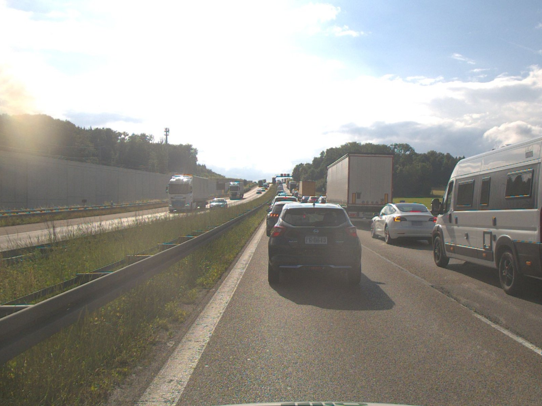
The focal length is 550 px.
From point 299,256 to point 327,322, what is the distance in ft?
8.72

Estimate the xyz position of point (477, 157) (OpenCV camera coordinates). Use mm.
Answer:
(4207, -892, 10966)

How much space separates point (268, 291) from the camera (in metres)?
9.35

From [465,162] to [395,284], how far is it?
338 cm

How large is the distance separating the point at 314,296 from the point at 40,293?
4.49 m

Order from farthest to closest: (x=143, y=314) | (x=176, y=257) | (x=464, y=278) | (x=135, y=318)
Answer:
(x=464, y=278) → (x=176, y=257) → (x=143, y=314) → (x=135, y=318)

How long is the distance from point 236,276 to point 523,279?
5346 millimetres

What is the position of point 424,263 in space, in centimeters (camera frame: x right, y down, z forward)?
(382, 144, 1347)

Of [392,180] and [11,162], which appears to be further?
[11,162]

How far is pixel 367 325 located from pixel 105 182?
7600cm

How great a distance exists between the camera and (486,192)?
10.3m

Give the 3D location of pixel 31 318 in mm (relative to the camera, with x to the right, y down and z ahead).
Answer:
(-1683, 774, 3934)

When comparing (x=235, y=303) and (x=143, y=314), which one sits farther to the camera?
(x=235, y=303)

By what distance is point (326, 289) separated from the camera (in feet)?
31.3

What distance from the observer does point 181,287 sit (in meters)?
8.82

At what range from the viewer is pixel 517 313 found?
744 centimetres

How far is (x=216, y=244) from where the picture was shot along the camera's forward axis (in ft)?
43.3

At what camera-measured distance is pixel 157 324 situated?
20.7ft

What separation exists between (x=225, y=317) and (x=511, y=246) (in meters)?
5.25

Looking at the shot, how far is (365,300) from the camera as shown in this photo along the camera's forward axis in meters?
8.42

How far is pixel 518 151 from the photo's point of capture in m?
8.99

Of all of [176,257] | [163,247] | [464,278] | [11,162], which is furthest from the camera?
[11,162]
